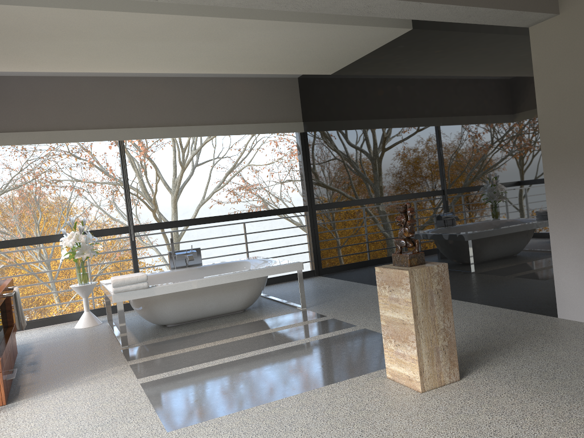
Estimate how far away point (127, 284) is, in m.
4.712
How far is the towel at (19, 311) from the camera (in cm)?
435.3
